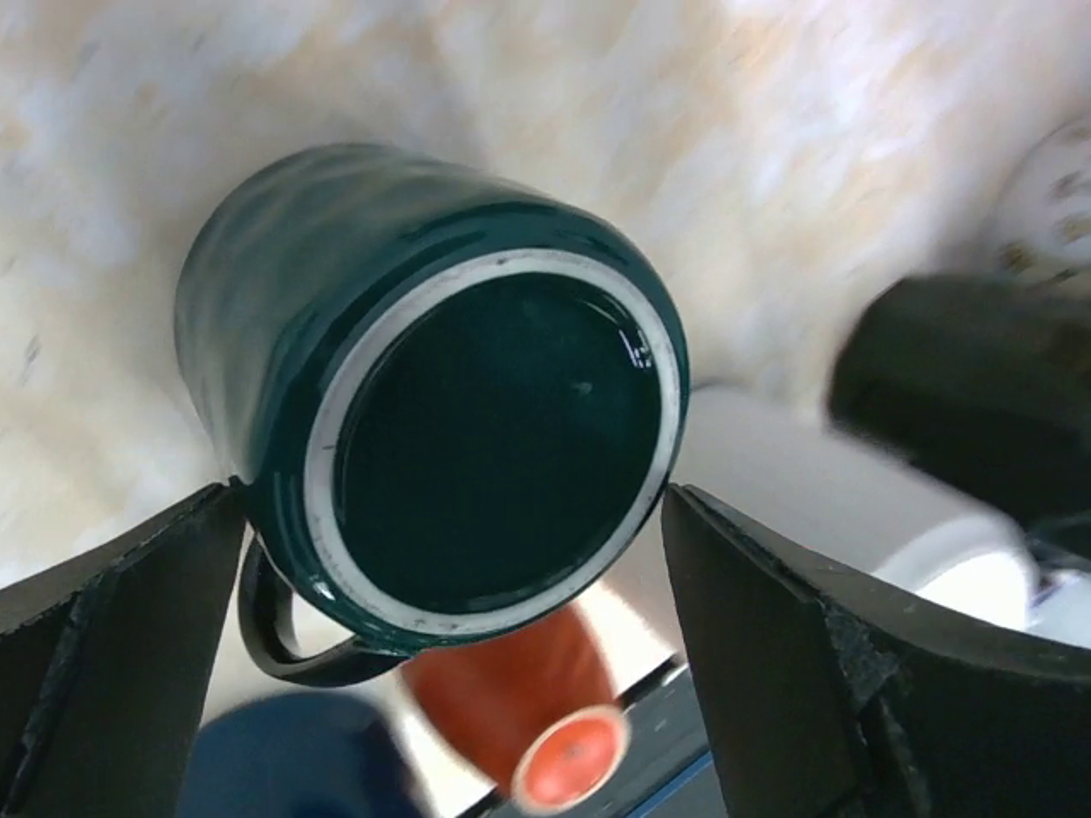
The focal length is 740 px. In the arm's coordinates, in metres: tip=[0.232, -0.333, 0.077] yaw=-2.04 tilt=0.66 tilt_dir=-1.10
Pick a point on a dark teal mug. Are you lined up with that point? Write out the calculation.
Dark teal mug: pixel (435, 365)
Going straight down, the gripper lands at: (450, 504)
Offset right in the picture ≈ -0.011 m
Offset up in the picture ≈ 0.036 m
Picture right, in the arm's axes = (cos(yaw), sin(yaw)) = (cos(-2.04), sin(-2.04)) = (-0.452, -0.892)
Picture up, in the arm's axes = (-sin(yaw), cos(yaw)) = (0.892, -0.452)
Move = offset right · picture right + offset up · picture up = -0.011 · (-0.452, -0.892) + 0.036 · (0.892, -0.452) = (0.037, -0.006) m
Goal = tip + move = (0.232, -0.333) + (0.037, -0.006) = (0.269, -0.339) m
Distance to move = √(0.037² + (-0.006)²) = 0.037 m
Lined up (within 0.02 m)? 0.037 ≥ 0.02, so no
